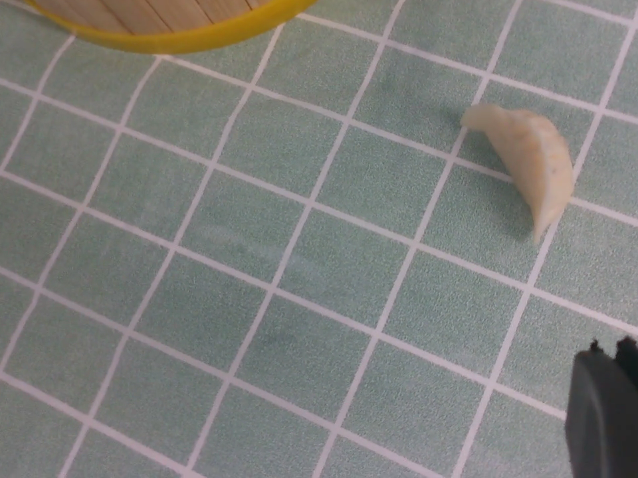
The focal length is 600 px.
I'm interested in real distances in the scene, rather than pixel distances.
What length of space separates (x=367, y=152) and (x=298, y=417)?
0.380 ft

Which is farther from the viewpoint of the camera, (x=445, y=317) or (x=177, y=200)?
(x=177, y=200)

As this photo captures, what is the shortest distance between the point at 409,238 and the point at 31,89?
0.201 meters

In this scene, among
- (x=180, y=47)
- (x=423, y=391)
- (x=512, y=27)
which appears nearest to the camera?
(x=423, y=391)

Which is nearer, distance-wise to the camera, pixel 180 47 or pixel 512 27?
pixel 512 27

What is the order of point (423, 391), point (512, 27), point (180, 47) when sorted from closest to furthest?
point (423, 391), point (512, 27), point (180, 47)

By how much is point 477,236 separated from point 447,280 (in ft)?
0.072

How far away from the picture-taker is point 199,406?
0.836 feet

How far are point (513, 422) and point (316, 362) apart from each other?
0.081 metres

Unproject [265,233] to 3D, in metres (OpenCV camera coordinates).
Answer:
(-0.023, -0.002, 0.266)

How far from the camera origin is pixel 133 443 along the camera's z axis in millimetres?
258

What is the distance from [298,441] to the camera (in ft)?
0.794

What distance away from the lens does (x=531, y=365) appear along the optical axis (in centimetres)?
22.8

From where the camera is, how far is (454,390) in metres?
0.232

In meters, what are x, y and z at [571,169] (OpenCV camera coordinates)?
(0.099, -0.027, 0.229)

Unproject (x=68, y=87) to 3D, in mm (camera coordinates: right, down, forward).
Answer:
(-121, -73, 307)

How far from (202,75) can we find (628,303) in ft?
0.696

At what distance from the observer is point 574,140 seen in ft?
0.800

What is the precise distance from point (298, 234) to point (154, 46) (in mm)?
115

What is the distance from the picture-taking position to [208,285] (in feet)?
0.875

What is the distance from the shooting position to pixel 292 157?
27.1cm

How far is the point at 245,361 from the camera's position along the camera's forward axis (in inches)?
10.03

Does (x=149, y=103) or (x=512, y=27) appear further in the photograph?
(x=149, y=103)
